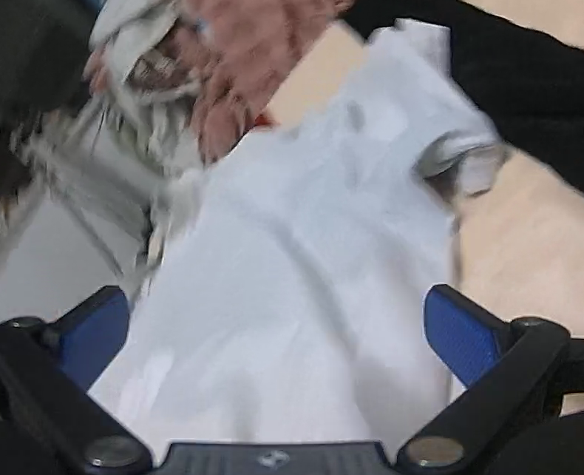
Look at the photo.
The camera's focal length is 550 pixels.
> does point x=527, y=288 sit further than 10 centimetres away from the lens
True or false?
true
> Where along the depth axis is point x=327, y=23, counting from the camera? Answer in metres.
It's about 0.996 metres away.
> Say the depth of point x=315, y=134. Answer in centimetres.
About 44.7 centimetres.
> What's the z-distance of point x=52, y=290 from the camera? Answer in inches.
Close to 71.7 inches.
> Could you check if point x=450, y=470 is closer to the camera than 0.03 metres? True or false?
false
